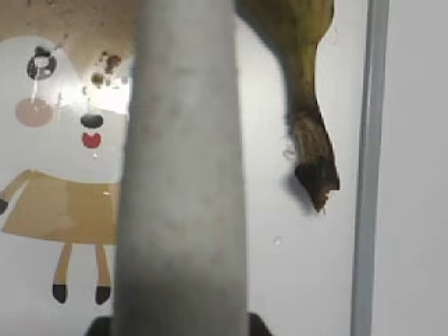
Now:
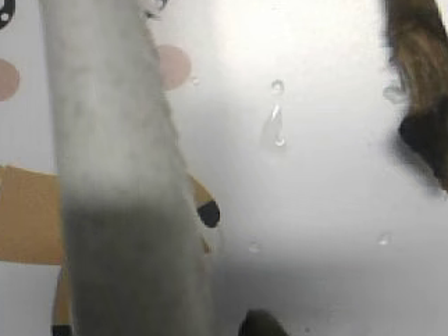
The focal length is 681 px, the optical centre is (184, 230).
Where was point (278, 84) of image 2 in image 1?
hidden
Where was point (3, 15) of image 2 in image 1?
[46, 71]
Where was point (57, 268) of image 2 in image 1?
[62, 244]
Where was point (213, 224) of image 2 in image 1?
hidden
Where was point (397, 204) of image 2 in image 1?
[286, 220]
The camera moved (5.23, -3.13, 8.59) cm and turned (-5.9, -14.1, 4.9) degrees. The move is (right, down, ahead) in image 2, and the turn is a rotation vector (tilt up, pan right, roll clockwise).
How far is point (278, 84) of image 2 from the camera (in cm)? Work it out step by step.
In image 1: hidden, so can't triangulate
Depth by eye ≈ 16.8 cm
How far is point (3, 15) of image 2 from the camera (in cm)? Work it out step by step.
In image 1: (46, 71)
Lens distortion: small
With the camera's turn undone = (46, 71) rotated by (5.9, 14.1, -4.9) degrees = (198, 5)
Parallax in x = 198 − 3 = 195 px
Pixels from centre = 198 − 184 = 14 px
Depth = (focal length × move right − pixels from centre × move ahead) / parallax = (681 × 5.23 − 14 × 8.59) / 195 = (3561.63 − 120.26) / 195 = 3441.37 / 195 = 17.6 cm
